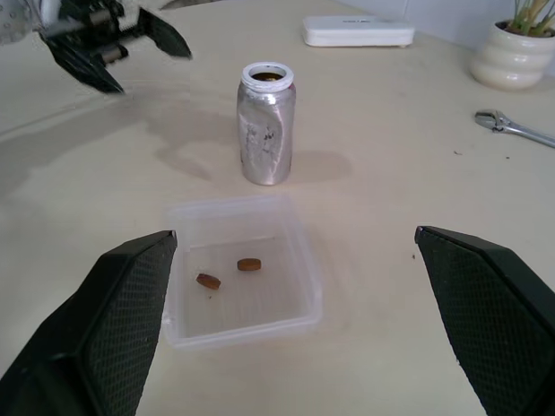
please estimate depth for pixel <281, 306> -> 9.9 inches
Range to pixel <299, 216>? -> 12.5 inches
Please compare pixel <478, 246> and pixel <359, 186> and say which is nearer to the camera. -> pixel <478, 246>
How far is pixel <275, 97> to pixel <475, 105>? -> 13.8 inches
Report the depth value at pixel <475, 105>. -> 19.3 inches
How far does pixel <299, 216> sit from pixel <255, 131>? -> 3.3 inches
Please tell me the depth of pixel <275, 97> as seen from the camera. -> 11.2 inches
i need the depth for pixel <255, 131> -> 12.0 inches
